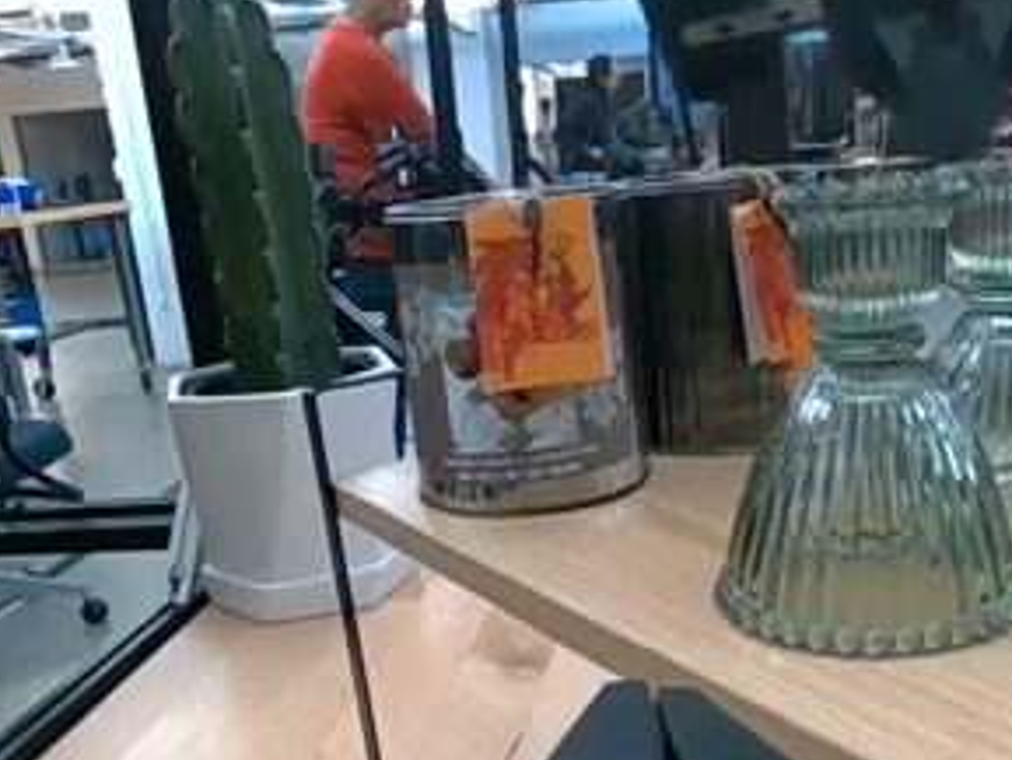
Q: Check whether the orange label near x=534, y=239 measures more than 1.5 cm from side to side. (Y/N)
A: Y
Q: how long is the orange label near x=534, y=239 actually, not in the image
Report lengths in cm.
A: about 5.1 cm
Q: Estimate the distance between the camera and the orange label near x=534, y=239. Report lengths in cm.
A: about 31.3 cm
